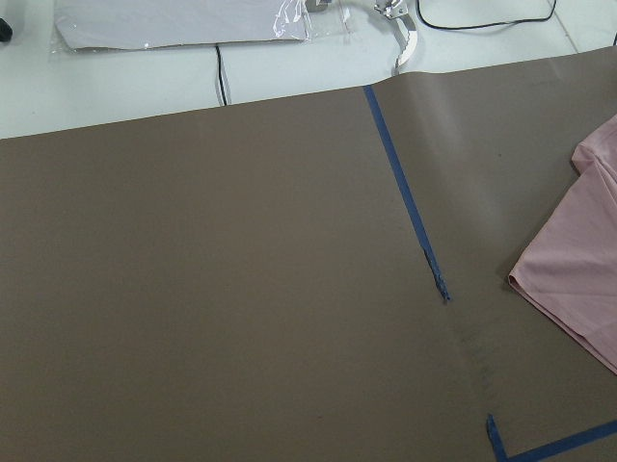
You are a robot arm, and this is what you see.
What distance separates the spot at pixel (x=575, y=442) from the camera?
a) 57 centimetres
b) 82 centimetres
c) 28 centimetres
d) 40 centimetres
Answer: d
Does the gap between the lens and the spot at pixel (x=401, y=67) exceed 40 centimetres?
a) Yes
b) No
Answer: a
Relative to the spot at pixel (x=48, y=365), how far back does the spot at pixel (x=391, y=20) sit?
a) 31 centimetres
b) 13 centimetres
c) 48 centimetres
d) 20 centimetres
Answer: a
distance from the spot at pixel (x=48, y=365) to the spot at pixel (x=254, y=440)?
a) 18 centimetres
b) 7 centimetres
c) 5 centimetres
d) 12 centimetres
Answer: a
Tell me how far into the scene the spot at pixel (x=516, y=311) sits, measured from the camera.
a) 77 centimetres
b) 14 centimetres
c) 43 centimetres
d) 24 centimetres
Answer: c
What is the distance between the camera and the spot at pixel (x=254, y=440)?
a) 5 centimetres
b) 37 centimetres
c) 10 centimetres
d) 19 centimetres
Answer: b
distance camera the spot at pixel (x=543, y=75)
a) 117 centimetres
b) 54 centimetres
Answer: b
